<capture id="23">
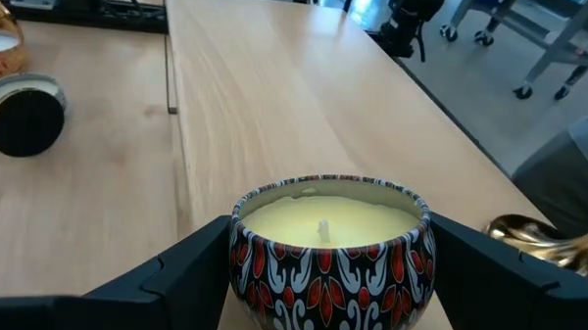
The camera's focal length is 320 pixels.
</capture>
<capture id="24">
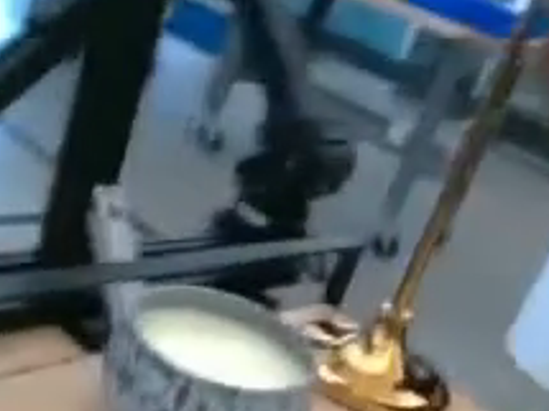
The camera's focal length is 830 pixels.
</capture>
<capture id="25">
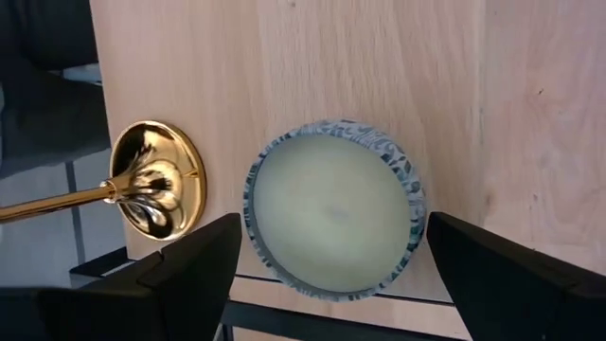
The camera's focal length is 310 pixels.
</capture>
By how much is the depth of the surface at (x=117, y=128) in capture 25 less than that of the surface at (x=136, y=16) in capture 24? 0.330 metres
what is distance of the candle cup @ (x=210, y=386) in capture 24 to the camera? 0.214 metres
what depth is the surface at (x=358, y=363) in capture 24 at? 0.311 metres
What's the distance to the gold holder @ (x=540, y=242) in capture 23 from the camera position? 0.151 metres
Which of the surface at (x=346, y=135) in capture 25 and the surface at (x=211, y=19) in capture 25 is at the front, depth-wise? the surface at (x=346, y=135) in capture 25
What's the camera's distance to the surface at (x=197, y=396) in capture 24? 0.214 metres
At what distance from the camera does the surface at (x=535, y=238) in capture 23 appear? 0.154 metres
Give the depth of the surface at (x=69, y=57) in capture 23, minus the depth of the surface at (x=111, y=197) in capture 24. -0.118 metres
